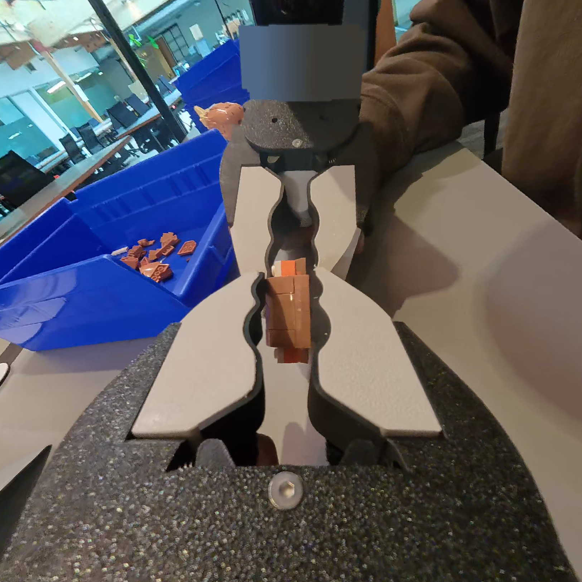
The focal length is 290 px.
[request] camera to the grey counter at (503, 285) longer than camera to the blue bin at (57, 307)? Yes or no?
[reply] No.
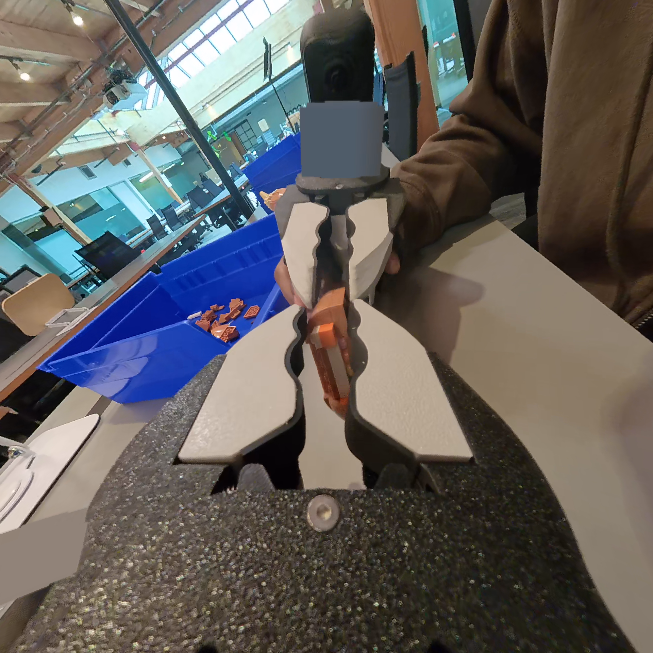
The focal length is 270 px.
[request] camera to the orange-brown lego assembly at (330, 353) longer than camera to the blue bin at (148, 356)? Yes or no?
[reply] No.
